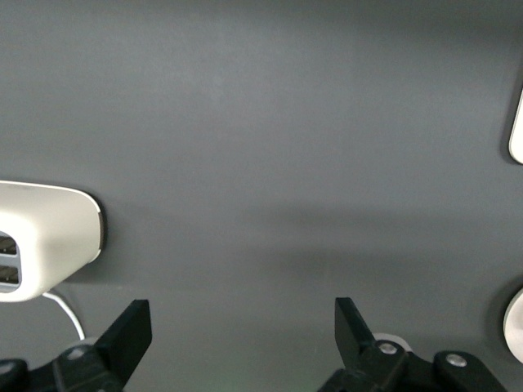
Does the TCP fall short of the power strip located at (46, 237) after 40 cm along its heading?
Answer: no
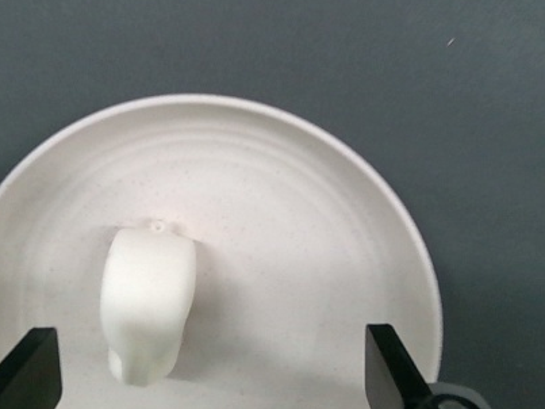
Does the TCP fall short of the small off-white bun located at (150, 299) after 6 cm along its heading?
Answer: no
